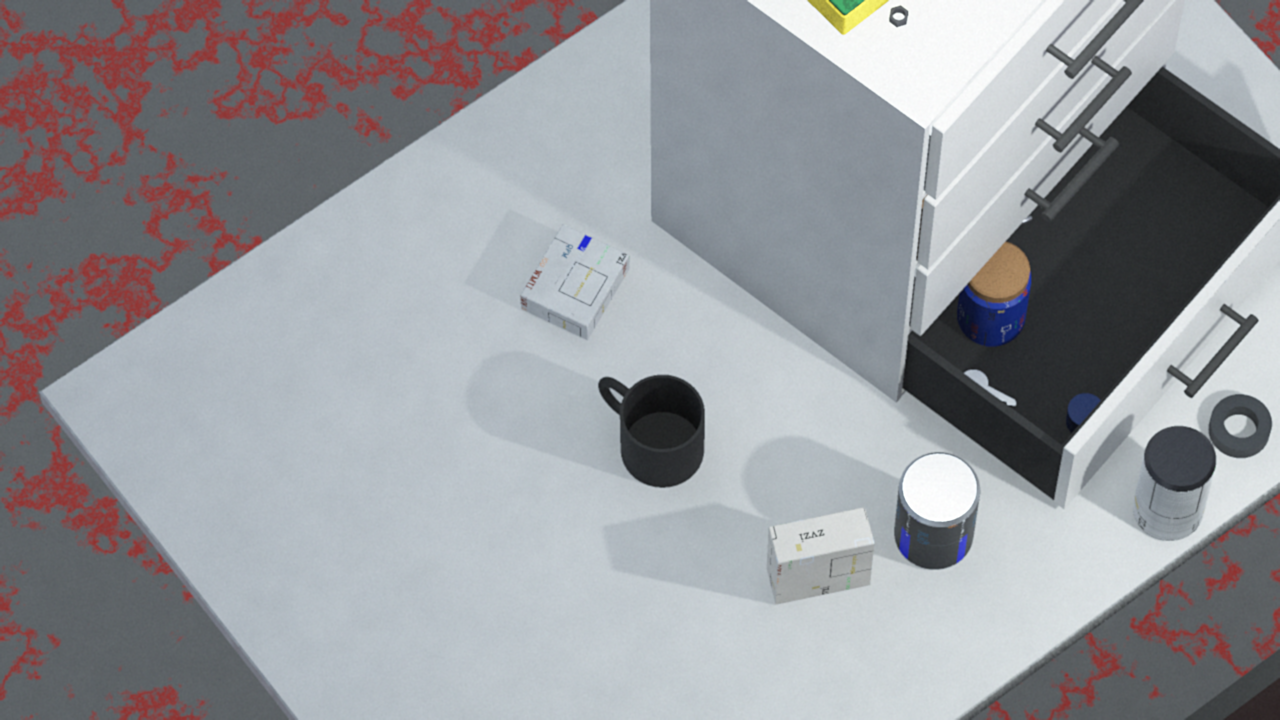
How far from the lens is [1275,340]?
14.798 feet

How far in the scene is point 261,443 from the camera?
4.470 m

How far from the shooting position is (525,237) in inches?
179.55

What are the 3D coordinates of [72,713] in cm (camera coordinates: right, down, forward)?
(-63.7, 39.7, 535.6)

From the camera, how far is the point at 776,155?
4.244 m

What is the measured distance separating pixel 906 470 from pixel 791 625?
0.605ft

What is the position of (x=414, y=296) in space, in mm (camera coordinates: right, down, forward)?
(-214, -60, 4534)

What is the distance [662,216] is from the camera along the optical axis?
4.539 meters

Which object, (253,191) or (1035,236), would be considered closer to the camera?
(1035,236)

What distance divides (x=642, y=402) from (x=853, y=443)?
20.2 cm

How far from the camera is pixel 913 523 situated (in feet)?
14.209

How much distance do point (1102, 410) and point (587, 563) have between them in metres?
0.497

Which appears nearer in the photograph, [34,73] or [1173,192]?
[1173,192]

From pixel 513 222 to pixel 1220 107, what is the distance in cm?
68.0

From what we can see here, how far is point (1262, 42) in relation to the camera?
18.746 ft

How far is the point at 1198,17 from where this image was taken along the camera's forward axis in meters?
4.659
